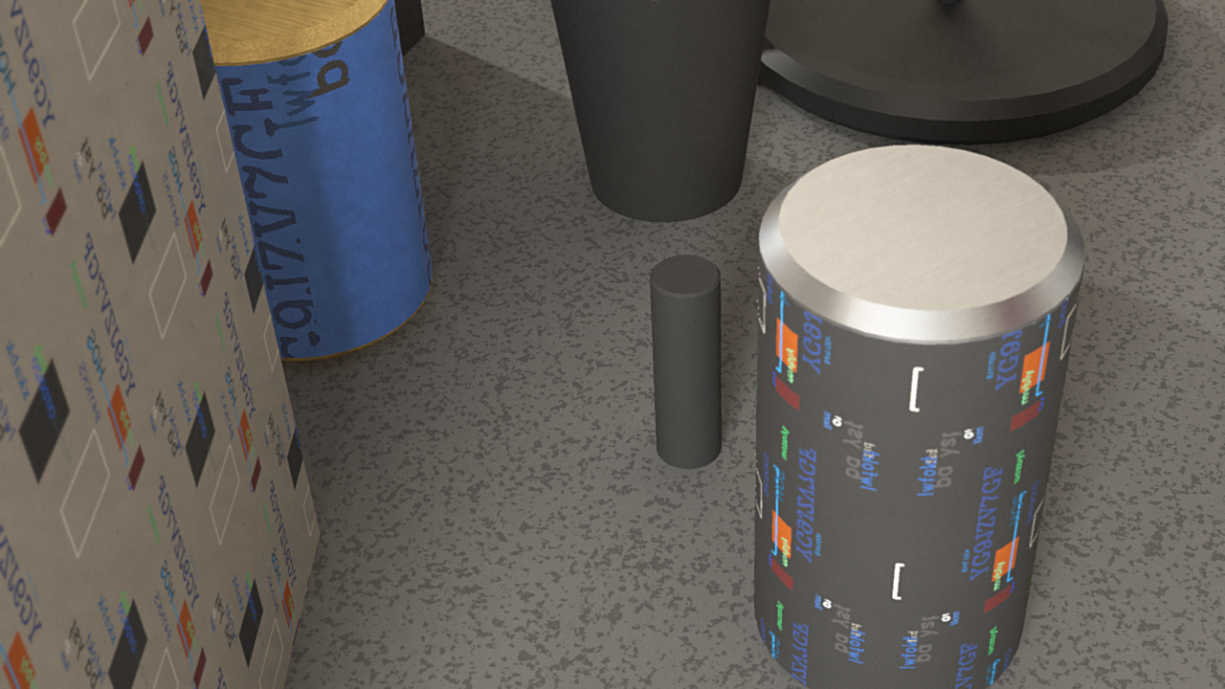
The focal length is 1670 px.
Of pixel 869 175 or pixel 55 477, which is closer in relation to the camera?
pixel 55 477

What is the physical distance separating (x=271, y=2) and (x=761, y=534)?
19.8cm

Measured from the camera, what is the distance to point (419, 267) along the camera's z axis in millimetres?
512

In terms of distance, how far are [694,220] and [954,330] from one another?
24.3cm

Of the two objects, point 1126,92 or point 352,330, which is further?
point 1126,92

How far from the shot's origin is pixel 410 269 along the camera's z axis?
506 millimetres

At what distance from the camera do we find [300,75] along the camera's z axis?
442 mm

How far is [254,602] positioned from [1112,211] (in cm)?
31.3

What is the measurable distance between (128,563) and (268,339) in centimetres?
10.6

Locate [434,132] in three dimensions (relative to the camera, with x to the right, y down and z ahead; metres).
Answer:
(-0.065, -0.077, 0.604)

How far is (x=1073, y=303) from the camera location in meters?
0.332

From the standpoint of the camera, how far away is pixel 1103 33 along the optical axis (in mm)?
601

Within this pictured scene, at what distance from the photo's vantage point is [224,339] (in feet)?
1.188

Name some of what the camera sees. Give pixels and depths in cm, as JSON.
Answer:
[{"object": "can", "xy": [906, 413], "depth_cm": 33.0}]

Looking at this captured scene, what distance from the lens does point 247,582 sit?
0.378m

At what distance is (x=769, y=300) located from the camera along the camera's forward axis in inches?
13.40

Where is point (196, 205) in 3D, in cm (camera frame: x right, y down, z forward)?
(-8.6, -2.9, 34.4)

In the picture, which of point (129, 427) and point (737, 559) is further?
point (737, 559)
